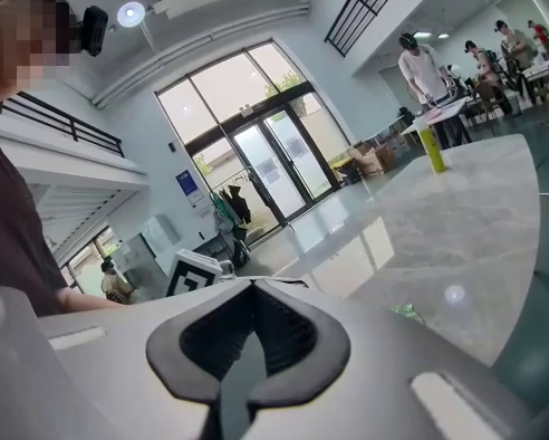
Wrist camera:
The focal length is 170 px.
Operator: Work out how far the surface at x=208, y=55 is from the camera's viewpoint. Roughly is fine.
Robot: 263 centimetres.
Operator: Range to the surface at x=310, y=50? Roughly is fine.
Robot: 309 centimetres.
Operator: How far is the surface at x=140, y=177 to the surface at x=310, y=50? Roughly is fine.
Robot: 512 centimetres.
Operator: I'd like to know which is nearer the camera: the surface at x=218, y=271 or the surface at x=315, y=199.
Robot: The surface at x=218, y=271.
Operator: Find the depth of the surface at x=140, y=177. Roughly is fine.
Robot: 259 centimetres.
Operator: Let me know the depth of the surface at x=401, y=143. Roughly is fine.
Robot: 323 centimetres.
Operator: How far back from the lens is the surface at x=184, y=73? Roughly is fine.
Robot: 275 centimetres.
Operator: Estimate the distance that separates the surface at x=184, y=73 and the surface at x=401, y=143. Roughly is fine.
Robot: 539 centimetres.
